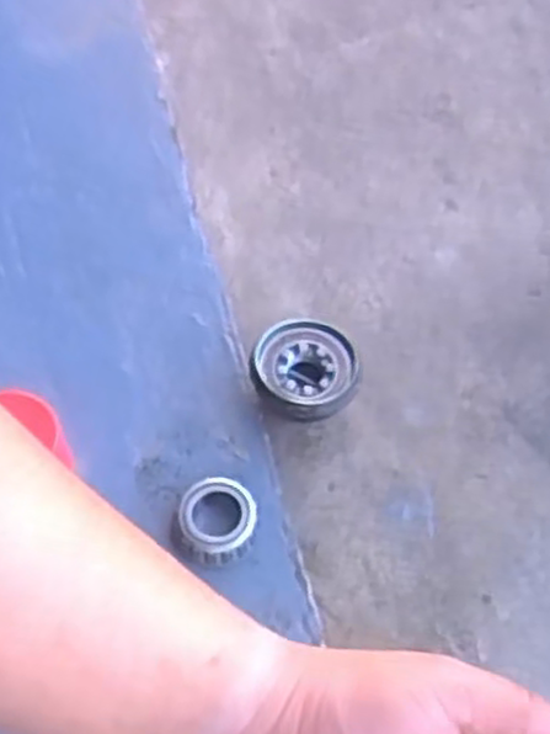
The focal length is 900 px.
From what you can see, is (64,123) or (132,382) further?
(64,123)

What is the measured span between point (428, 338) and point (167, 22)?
414 millimetres

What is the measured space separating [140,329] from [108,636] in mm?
379

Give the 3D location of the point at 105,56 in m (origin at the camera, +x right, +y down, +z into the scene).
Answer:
(-0.153, -0.280, 0.819)

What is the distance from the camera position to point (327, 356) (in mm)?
606

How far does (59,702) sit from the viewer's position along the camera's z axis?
0.285 meters

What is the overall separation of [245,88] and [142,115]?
9.8 cm

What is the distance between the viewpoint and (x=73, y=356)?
2.117ft

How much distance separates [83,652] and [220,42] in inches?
26.34

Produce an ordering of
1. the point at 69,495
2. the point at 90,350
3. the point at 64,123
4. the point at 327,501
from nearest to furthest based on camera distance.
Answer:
the point at 69,495, the point at 327,501, the point at 90,350, the point at 64,123

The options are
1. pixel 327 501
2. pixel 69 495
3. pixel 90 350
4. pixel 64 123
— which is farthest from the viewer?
pixel 64 123

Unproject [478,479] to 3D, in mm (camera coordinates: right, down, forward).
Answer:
(135, 75, 591)

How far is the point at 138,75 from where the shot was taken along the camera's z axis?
2.628 ft

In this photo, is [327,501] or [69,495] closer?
[69,495]

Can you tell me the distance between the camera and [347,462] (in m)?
0.595

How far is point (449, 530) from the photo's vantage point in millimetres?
573

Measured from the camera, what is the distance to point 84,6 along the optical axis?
858 millimetres

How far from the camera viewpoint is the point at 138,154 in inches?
29.17

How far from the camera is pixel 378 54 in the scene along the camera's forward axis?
32.68 inches

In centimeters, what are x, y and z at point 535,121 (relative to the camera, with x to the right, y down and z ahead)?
(22.7, -21.3, 77.6)

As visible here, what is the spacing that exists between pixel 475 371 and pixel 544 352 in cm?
5.5

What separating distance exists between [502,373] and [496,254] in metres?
0.114

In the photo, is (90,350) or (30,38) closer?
(90,350)
